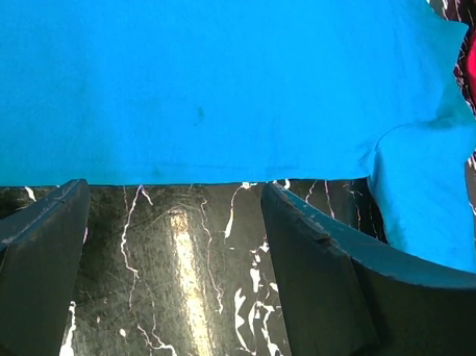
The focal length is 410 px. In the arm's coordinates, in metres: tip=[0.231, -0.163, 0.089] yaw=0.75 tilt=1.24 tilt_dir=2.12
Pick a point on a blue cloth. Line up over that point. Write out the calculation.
Blue cloth: pixel (52, 35)
Going straight down, the gripper lands at: (99, 220)
Offset right in the picture ≈ -0.037 m
Offset up in the picture ≈ 0.097 m
Picture right, in the arm's axes = (cos(yaw), sin(yaw)) = (cos(0.75), sin(0.75)) = (0.732, 0.682)
Picture up, in the arm's axes = (-sin(yaw), cos(yaw)) = (-0.682, 0.732)
Move = offset right * picture right + offset up * picture up = -0.037 * (0.732, 0.682) + 0.097 * (-0.682, 0.732) = (-0.093, 0.046) m
Target = tip + move = (0.231, -0.163) + (-0.093, 0.046) = (0.138, -0.117) m
Length of the move = sqrt((-0.093)^2 + 0.046^2) = 0.104 m
Lined up before moving (within 0.02 m)? 0.104 >= 0.02, so no
